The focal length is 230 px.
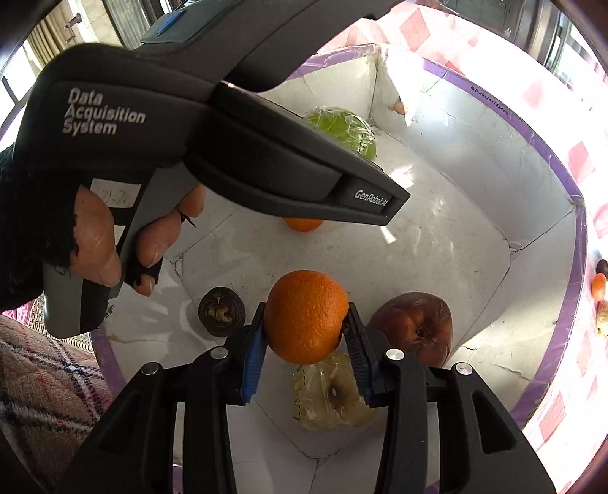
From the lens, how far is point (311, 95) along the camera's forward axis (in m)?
0.18

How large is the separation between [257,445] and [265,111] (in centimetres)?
22.1

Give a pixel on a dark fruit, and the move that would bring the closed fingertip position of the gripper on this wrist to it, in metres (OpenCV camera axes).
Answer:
[221, 311], offset (-0.067, 0.009, 0.043)

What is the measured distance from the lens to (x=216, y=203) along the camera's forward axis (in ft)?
0.76

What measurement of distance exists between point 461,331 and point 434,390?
142 mm

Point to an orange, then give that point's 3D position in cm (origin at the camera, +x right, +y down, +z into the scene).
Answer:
(306, 315), at (0.0, 2.6, 9.3)

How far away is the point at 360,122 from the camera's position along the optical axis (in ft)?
0.43

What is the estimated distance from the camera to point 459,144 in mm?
181

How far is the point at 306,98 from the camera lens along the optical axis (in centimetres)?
17.7

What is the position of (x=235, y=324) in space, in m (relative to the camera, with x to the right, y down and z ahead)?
(-0.055, 0.056, 0.174)

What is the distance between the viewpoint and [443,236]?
200 mm

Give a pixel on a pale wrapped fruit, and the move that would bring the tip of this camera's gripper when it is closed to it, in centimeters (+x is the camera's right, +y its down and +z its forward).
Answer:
(326, 395), offset (1.4, 6.2, 1.1)

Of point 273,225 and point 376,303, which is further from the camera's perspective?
point 273,225

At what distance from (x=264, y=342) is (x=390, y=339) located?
79 mm

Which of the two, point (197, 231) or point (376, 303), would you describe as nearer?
point (376, 303)

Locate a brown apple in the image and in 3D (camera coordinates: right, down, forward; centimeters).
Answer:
[414,326], at (6.7, 4.6, 12.9)

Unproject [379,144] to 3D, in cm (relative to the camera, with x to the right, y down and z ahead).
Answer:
(8.7, -12.7, 24.7)

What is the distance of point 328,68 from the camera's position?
15.9 centimetres

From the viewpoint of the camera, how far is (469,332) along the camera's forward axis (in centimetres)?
16.2

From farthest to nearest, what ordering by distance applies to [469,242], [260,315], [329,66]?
[469,242] > [329,66] > [260,315]

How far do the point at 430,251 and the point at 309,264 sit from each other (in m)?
0.11
